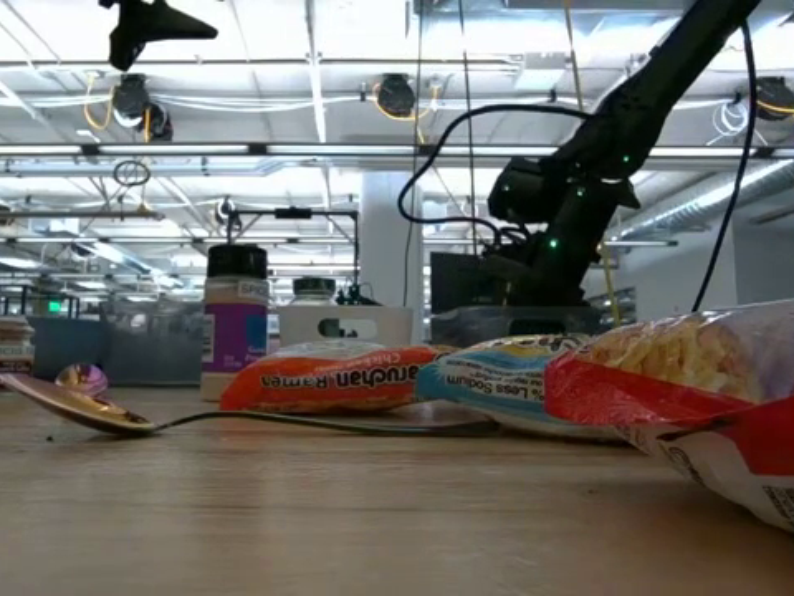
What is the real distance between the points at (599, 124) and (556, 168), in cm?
5.7
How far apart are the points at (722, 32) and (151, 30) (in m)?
0.536
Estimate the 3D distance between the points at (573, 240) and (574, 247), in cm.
0.8
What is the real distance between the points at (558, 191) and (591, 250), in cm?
8.3
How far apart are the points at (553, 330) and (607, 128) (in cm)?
21.4
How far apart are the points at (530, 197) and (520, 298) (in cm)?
11.9
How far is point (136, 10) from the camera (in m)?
0.519
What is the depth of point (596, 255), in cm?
58.0
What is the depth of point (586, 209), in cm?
56.3
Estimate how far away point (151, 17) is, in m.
0.518
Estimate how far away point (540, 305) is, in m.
0.558
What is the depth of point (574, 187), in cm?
57.5
